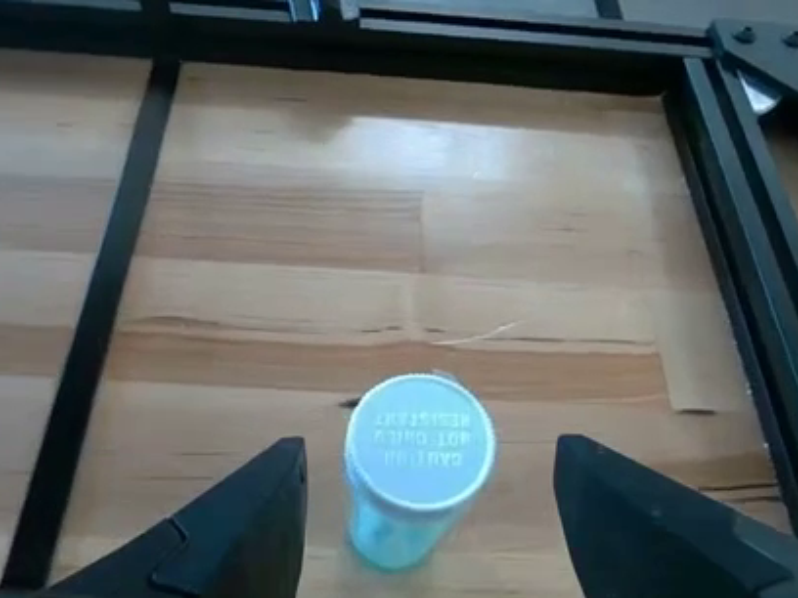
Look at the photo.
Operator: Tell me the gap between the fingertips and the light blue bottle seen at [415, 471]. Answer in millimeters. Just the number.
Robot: 5
